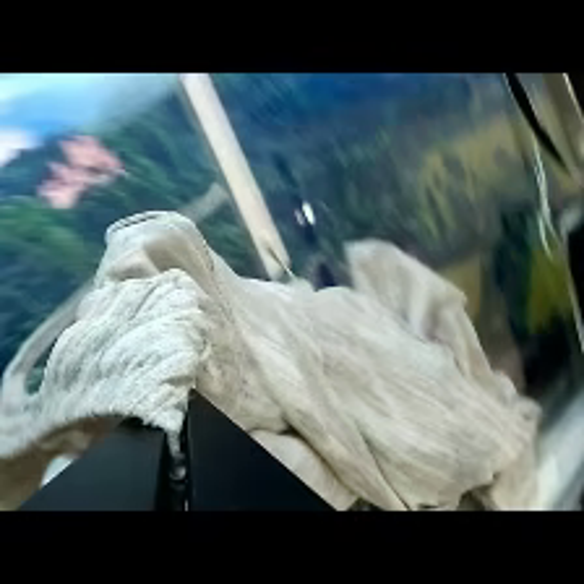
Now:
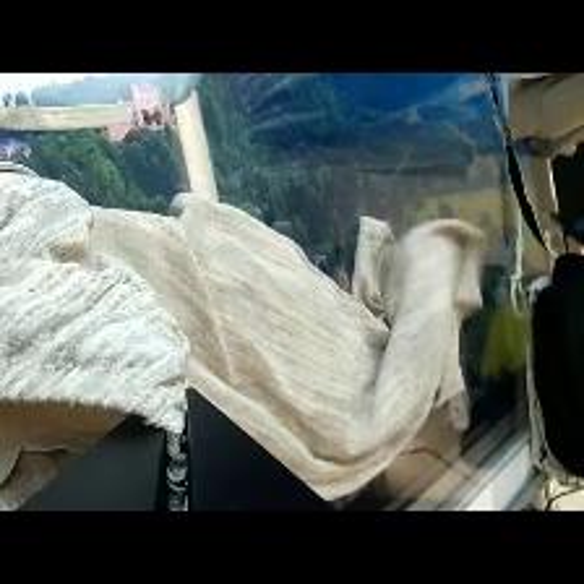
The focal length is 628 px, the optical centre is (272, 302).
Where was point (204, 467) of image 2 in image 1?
on the gripper
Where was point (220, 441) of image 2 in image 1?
on the gripper
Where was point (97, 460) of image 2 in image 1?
on the gripper
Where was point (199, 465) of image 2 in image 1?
on the gripper
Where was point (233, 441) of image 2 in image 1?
on the gripper
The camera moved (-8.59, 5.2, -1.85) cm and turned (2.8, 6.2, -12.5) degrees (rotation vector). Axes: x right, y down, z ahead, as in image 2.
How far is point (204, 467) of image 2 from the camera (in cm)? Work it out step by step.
Match in image 1: it moves with the camera, so can't triangulate
Depth ≈ 11.6 cm
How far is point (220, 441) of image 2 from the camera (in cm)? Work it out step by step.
Match in image 1: it moves with the camera, so can't triangulate
Depth ≈ 12.6 cm
